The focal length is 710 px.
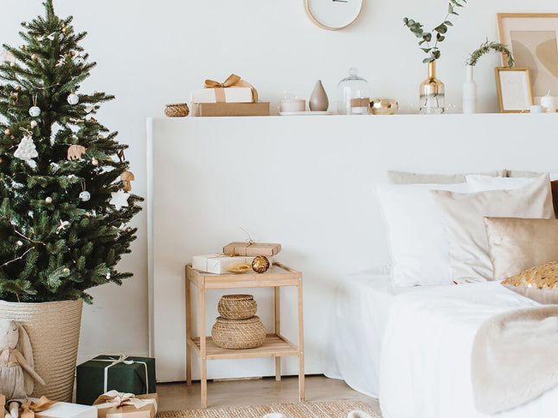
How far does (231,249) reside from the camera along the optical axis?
296cm

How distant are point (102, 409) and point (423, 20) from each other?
7.97 ft

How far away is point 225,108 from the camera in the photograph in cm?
312

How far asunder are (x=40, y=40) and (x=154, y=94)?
82 centimetres

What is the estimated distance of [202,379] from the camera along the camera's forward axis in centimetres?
272

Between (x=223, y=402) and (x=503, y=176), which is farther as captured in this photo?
(x=503, y=176)

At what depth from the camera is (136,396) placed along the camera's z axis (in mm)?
2568

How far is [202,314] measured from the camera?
2.70 meters

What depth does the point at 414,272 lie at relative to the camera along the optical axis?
9.33 feet

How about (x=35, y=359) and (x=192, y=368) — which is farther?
(x=192, y=368)

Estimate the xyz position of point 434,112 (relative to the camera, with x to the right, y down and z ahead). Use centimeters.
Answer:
(73, -46, 343)

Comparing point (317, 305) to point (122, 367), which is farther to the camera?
point (317, 305)

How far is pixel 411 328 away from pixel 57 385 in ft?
4.25

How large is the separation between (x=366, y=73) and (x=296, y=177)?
2.41 ft

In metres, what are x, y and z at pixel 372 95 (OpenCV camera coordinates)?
(0.46, -0.56, 3.53)

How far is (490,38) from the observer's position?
3700 millimetres

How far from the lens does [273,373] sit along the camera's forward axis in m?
3.16

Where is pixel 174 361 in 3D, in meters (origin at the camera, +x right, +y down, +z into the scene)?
(-0.46, 0.66, 3.06)

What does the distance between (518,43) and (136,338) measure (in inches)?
95.4

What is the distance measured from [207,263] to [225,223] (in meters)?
0.33

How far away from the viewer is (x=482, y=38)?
12.1 ft
